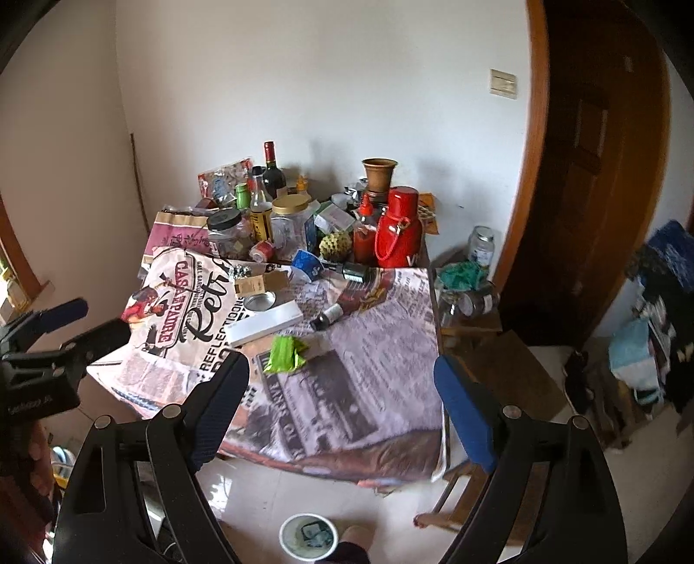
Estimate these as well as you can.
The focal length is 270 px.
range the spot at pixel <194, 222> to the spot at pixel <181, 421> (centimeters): 78
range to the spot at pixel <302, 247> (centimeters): 65
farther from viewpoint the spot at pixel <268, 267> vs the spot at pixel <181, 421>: spot at pixel <268, 267>
